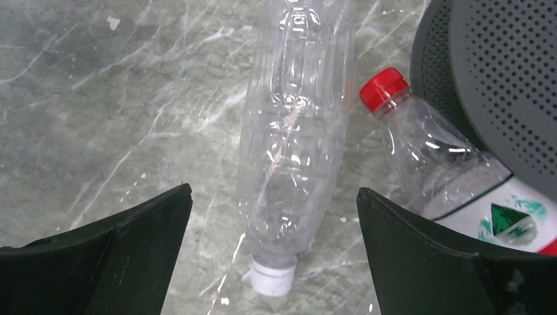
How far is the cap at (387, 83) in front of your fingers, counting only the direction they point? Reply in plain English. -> Only counting the approach direction, the cap at (387, 83) is forward of the fingertip plane by 8.5 cm.
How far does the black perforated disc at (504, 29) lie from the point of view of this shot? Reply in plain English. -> Measured from the camera, the black perforated disc at (504, 29) is 15.6 cm away.
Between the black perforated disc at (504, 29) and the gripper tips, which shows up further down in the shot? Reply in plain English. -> In the shot, the gripper tips appear further down.
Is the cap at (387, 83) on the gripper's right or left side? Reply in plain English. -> Horizontally, the cap at (387, 83) is offset from the gripper to the right.
